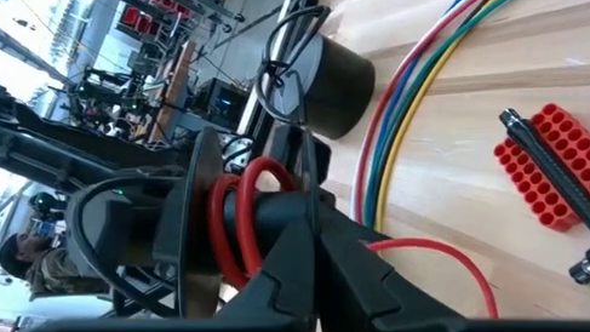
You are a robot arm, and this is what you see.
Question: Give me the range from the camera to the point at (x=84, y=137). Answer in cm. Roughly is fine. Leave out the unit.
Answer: 50

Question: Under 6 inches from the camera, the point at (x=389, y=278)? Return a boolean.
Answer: True

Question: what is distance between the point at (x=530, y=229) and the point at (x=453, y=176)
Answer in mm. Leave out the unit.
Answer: 74

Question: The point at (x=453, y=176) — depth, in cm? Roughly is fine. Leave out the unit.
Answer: 31

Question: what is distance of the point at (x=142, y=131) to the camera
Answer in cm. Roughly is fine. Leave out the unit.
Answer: 216

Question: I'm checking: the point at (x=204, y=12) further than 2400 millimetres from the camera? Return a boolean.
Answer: True

